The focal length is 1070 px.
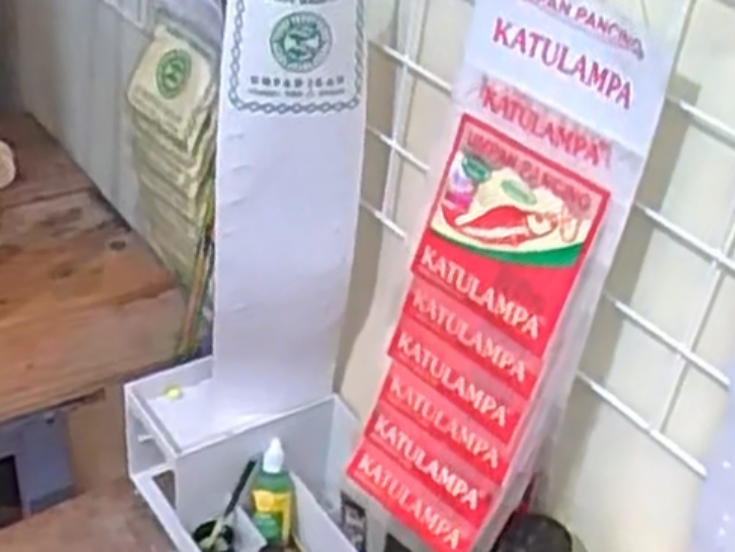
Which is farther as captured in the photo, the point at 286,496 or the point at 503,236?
the point at 286,496

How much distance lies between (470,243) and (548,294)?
0.055 meters

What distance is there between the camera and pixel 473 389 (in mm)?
606

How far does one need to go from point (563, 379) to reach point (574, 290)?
61 millimetres

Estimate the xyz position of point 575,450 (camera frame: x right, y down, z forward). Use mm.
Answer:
(124, 104, 639)

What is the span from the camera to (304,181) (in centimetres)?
67.8

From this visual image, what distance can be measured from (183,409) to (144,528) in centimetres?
9.7

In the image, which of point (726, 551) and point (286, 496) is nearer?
point (726, 551)

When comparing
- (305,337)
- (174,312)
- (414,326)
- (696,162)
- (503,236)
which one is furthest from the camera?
(174,312)

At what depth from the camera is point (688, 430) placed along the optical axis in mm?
562

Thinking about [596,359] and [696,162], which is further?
[596,359]

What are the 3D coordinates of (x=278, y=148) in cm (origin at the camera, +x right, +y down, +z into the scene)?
(-5.5, -7.8, 66.0)

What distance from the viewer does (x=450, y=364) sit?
2.014 ft

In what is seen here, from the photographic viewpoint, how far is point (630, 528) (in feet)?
2.082

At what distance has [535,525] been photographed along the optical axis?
64.2 cm

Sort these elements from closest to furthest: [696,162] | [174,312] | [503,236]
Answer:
[696,162], [503,236], [174,312]

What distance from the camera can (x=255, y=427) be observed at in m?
0.804

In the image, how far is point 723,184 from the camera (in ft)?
1.630

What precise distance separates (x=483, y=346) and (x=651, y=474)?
0.124 metres

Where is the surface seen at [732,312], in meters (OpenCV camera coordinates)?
(0.180, 0.018, 0.528)

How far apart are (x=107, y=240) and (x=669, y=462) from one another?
58.5 centimetres

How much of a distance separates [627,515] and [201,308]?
41.8 cm

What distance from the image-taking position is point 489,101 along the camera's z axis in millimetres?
561
